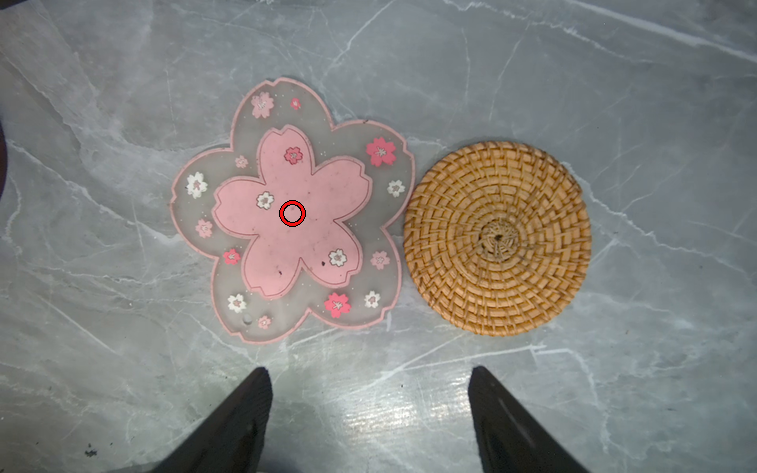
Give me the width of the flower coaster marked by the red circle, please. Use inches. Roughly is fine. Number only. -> 5
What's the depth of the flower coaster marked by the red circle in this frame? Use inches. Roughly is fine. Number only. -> 7
